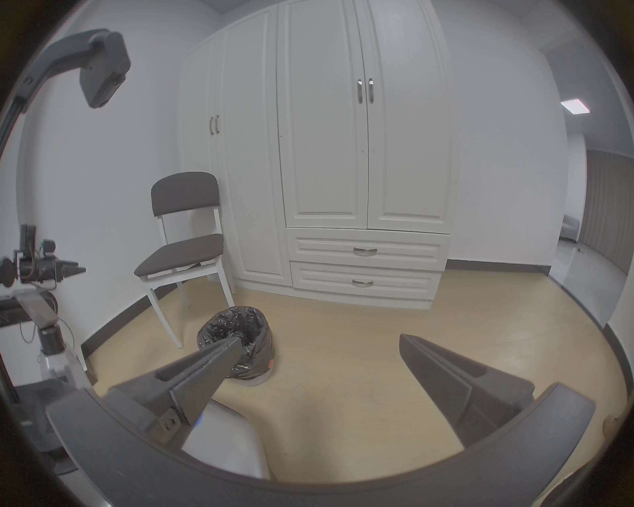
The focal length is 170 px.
Check which of the spot at (344, 245) and the spot at (377, 354) is farther from the camera.
A. the spot at (344, 245)
B. the spot at (377, 354)
-> A
Estimate how far from the lens the spot at (291, 142) is.
A. 20.9 cm
B. 37.9 cm
C. 68.7 cm
D. 11.5 cm
-> C
How far does the camera sit from the spot at (365, 308)?
A. 134.3 cm
B. 91.4 cm
-> B
closer one? the spot at (377, 202) / the spot at (256, 278)
A. the spot at (377, 202)
B. the spot at (256, 278)
-> A
What is the depth value of the spot at (226, 275)?
A. 102.7 cm
B. 52.5 cm
C. 26.9 cm
D. 13.7 cm
-> A
